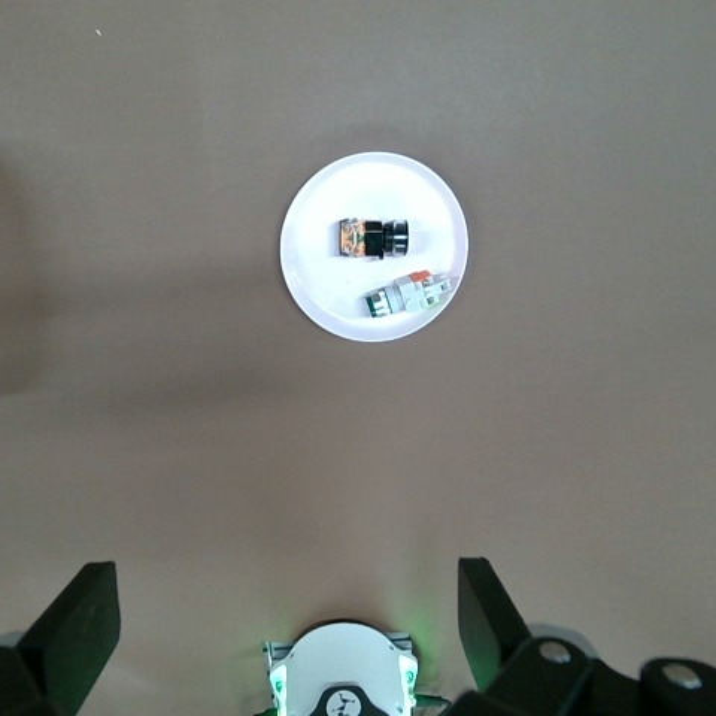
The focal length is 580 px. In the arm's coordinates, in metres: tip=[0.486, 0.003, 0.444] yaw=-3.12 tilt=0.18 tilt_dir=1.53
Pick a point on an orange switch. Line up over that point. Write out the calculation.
Orange switch: at (372, 239)
Where the gripper would land: (314, 293)
Error right in the picture ~ 0.055 m
Error up in the picture ~ 0.056 m
Picture right, in the arm's axes = (cos(yaw), sin(yaw)) = (cos(-3.12), sin(-3.12)) = (-1.000, -0.022)
Picture up, in the arm's axes = (-sin(yaw), cos(yaw)) = (0.022, -1.000)
Move = error right * picture right + error up * picture up = 0.055 * (-1.000, -0.022) + 0.056 * (0.022, -1.000) = (-0.054, -0.057) m
New position = tip + move = (0.486, 0.003) + (-0.054, -0.057) = (0.432, -0.054) m
Length of the move = sqrt((-0.054)**2 + (-0.057)**2) = 0.079 m
Lined up before moving (within 0.02 m)? 0.079 >= 0.02, so no
